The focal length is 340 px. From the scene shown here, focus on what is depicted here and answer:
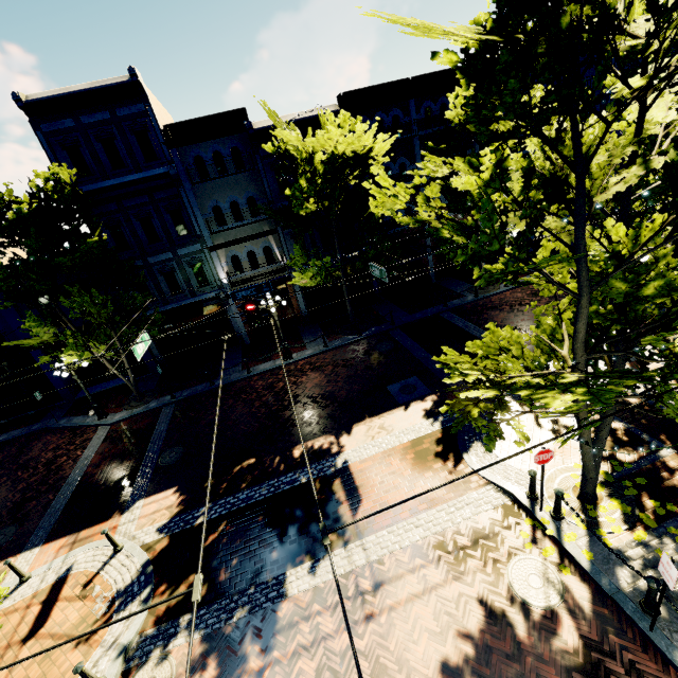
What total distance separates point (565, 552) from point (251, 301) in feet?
35.1

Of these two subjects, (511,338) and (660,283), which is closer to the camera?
(660,283)

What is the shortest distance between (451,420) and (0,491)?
18.4m

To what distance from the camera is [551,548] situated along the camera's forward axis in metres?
7.45

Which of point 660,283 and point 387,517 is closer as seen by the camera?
point 660,283

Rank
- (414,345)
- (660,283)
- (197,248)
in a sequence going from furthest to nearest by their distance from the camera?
(197,248)
(414,345)
(660,283)

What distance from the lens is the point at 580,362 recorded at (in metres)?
5.91

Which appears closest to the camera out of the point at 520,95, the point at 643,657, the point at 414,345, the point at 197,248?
the point at 520,95

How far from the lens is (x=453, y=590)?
7.17 meters

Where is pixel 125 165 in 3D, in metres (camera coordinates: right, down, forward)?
(-10.72, -8.70, 17.03)

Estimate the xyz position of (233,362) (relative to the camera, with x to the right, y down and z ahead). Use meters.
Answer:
(-6.08, 1.38, 19.56)

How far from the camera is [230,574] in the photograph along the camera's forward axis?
28.2 ft

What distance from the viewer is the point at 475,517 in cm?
845

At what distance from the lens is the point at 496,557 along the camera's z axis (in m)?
7.54

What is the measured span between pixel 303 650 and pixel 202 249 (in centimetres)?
1818

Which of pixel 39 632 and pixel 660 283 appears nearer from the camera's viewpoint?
pixel 660 283

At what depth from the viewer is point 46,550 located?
10.7 metres

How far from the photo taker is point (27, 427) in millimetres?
18328

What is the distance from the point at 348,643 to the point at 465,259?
7668 millimetres

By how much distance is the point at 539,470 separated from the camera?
905 centimetres

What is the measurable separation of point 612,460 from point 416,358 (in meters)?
8.03

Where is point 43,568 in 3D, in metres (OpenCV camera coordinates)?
(-8.64, 6.72, 9.93)

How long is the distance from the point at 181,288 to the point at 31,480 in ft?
36.5
